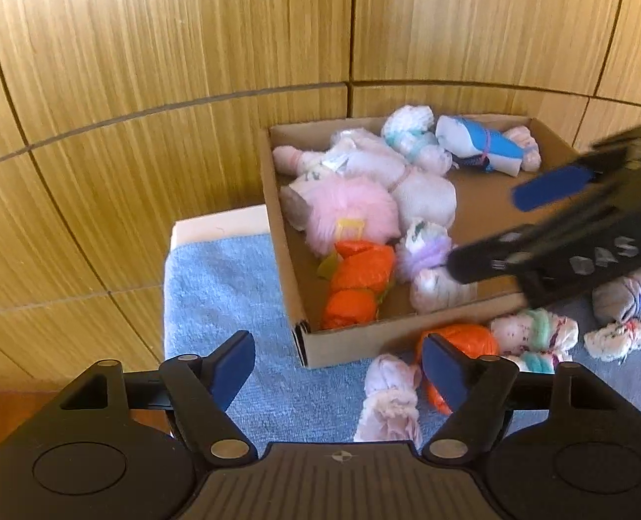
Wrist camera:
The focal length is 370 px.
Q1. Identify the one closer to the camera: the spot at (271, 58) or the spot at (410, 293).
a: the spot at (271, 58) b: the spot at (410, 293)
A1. b

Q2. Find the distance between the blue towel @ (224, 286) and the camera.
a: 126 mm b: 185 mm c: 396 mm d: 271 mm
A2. d

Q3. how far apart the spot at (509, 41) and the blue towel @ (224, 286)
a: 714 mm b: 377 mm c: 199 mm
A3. b

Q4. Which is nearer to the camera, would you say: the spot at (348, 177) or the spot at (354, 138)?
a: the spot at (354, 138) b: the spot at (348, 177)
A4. b

